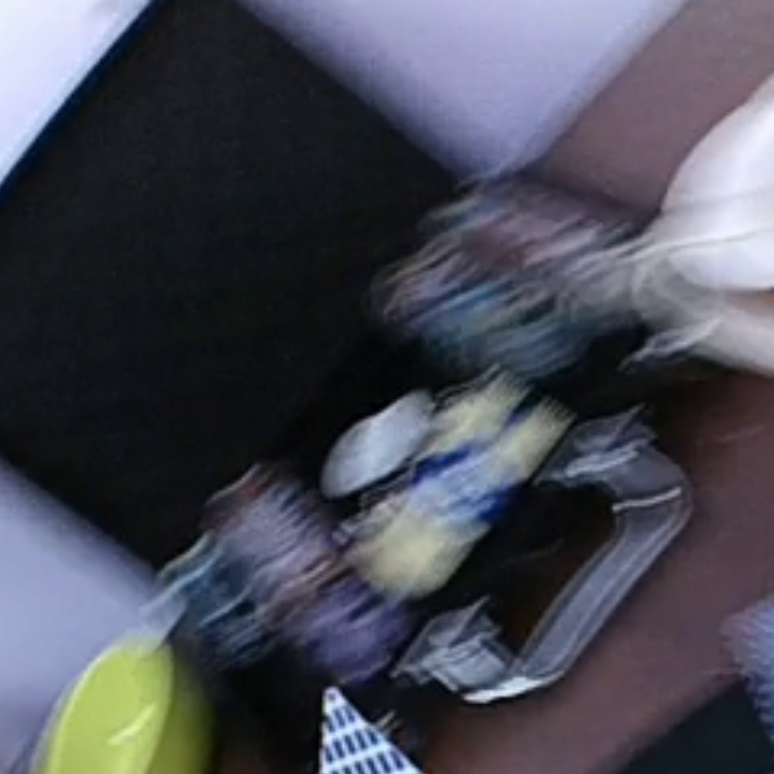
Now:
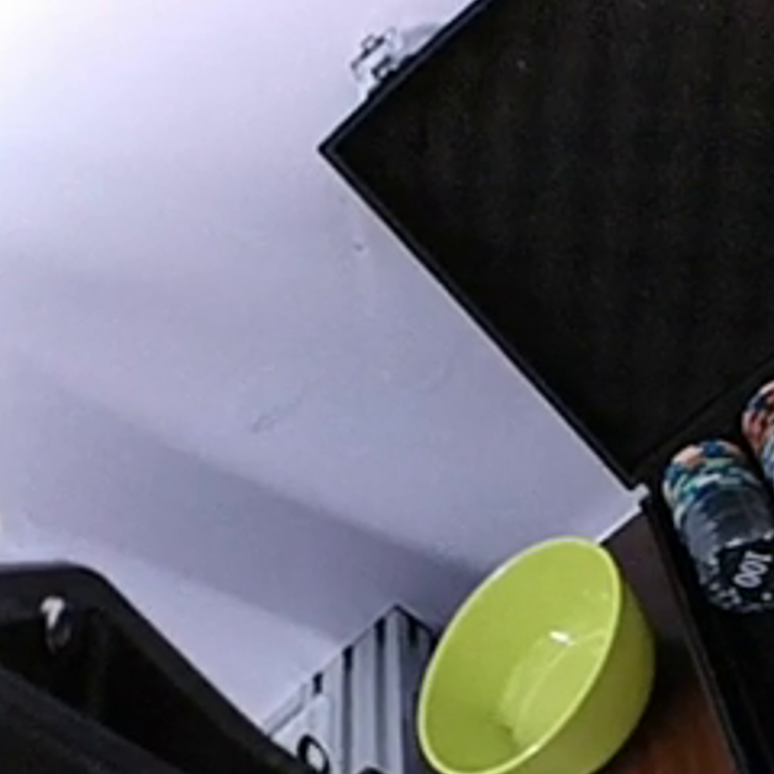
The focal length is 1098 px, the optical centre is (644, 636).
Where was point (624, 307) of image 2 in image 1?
[123, 452]
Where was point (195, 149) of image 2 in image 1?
out of view
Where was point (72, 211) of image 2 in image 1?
out of view
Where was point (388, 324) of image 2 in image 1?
out of view
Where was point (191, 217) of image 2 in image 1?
out of view
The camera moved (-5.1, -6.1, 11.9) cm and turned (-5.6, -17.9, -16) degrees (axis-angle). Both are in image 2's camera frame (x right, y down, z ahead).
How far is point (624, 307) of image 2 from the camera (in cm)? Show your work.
Same point in image 1: (123, 452)
Lens distortion: too large to triangulate
Depth ≈ 45.4 cm
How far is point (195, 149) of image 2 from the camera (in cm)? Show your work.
Same point in image 1: out of view, so can't triangulate
Depth ≈ 43.9 cm
